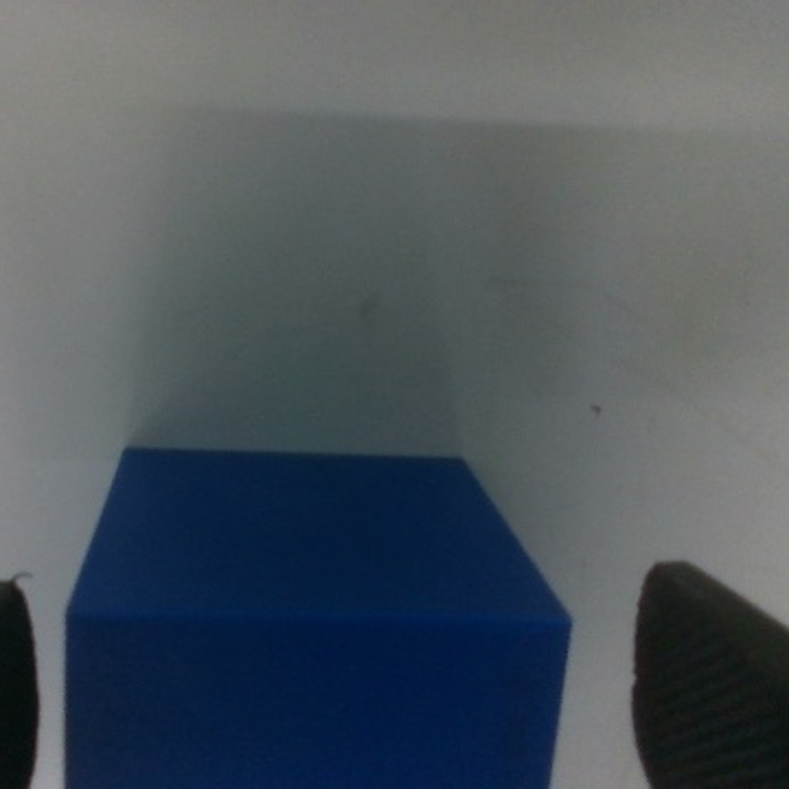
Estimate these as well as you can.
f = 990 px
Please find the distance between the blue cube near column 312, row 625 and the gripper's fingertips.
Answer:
My estimate: 1.5 cm.
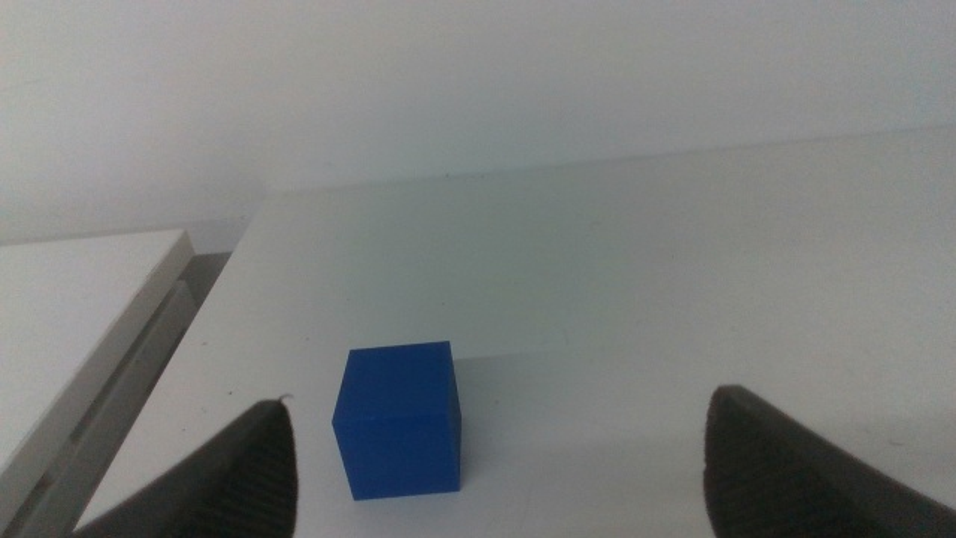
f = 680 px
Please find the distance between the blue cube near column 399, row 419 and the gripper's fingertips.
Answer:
My estimate: 17.4 cm.
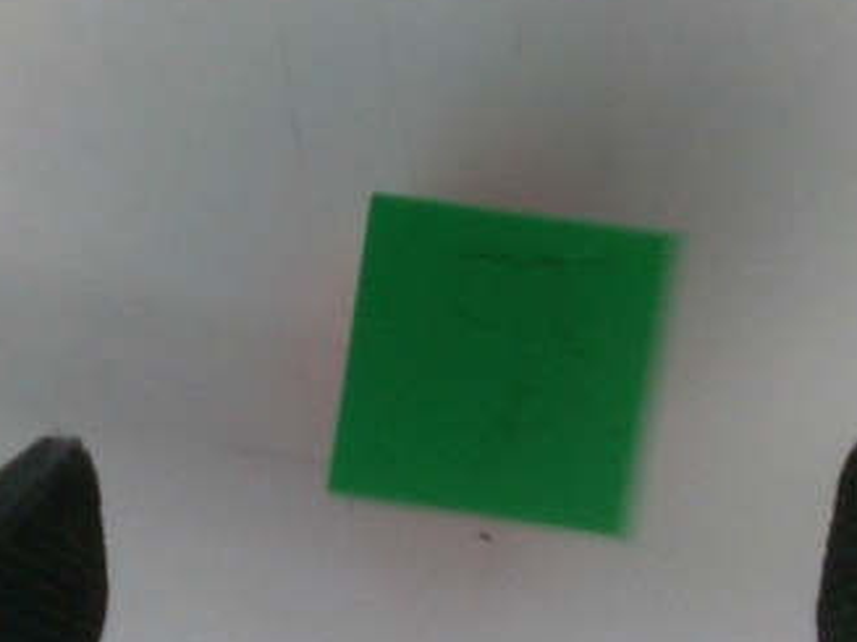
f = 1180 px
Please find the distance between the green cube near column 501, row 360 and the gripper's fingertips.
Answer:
My estimate: 7.5 cm.
